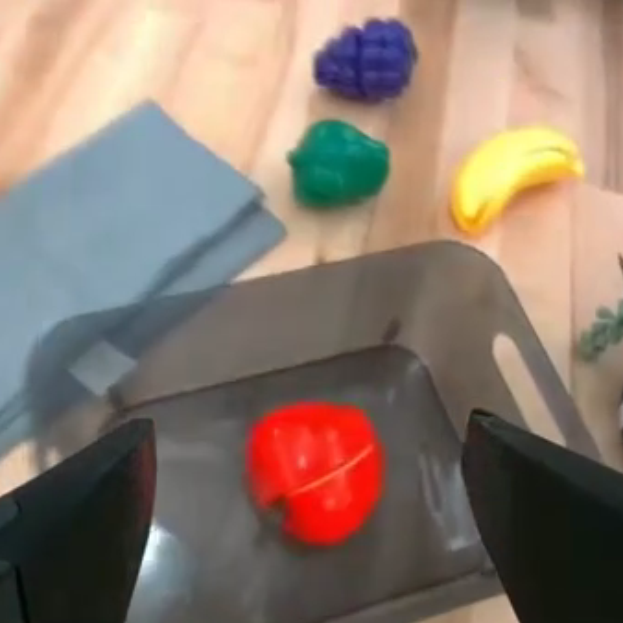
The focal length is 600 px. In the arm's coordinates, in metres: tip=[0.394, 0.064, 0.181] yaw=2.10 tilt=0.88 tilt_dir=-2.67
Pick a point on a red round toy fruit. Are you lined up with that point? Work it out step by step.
Red round toy fruit: pixel (316, 459)
Where the gripper would land if lowered straight down: (244, 587)
Offset right in the image ≈ 0.024 m
Offset up in the image ≈ 0.039 m
Image right, in the arm's axes = (cos(yaw), sin(yaw)) = (cos(2.10), sin(2.10)) = (-0.505, 0.863)
Image up, in the arm's axes = (-sin(yaw), cos(yaw)) = (-0.863, -0.505)
Move = offset right × image right + offset up × image up = 0.024 × (-0.505, 0.863) + 0.039 × (-0.863, -0.505) = (-0.046, 0.001) m
New position = tip + move = (0.394, 0.064) + (-0.046, 0.001) = (0.348, 0.065) m
Distance to move = √((-0.046)² + 0.001²) = 0.046 m
Lined up (within 0.02 m)? 0.046 ≥ 0.02, so no
